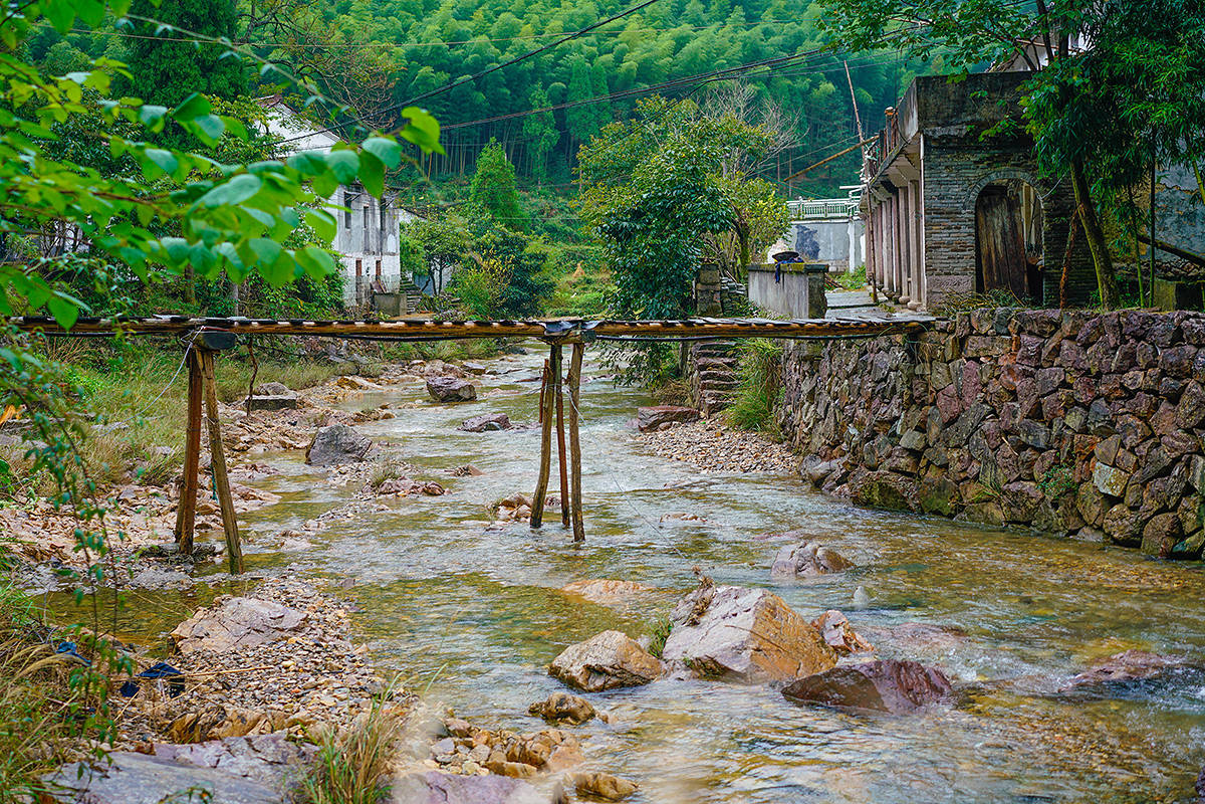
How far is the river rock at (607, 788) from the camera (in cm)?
513.7
